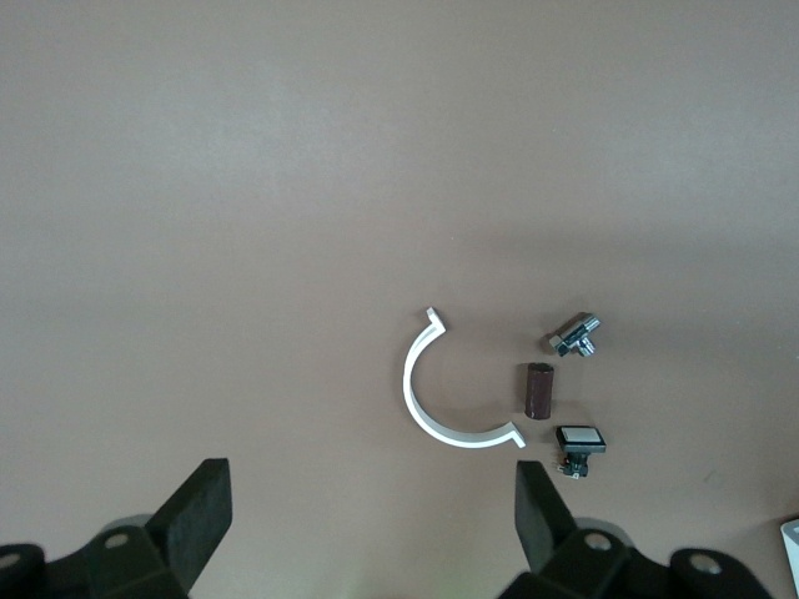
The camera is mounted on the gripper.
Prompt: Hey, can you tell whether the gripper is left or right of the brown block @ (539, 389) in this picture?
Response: left

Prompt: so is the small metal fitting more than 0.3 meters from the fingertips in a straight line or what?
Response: yep

